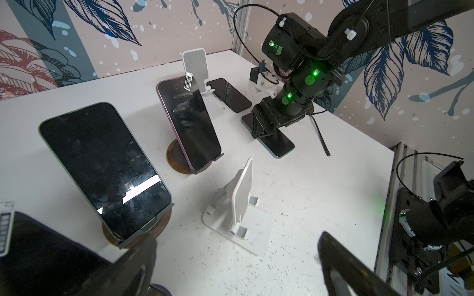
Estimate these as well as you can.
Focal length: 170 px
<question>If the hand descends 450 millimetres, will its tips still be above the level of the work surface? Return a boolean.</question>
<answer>false</answer>
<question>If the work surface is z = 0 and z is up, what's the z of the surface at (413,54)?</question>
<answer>about 206 millimetres</answer>
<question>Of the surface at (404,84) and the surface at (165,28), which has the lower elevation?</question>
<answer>the surface at (165,28)</answer>
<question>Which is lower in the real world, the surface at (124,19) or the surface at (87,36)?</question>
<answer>the surface at (87,36)</answer>
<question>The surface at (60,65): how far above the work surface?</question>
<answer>about 25 millimetres</answer>
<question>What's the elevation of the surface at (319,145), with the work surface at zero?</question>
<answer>about 0 millimetres</answer>
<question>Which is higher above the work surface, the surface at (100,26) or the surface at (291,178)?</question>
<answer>the surface at (100,26)</answer>
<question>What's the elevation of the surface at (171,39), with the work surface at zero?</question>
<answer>about 49 millimetres</answer>
